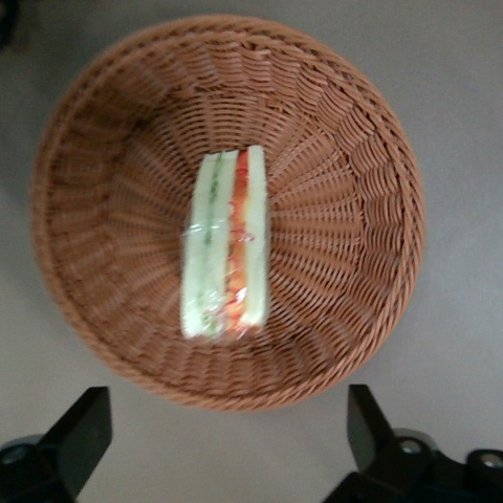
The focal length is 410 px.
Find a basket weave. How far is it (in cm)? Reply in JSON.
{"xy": [191, 88], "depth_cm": 31.0}
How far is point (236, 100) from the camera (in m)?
0.31
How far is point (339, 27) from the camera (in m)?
0.30
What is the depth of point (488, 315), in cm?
34.6
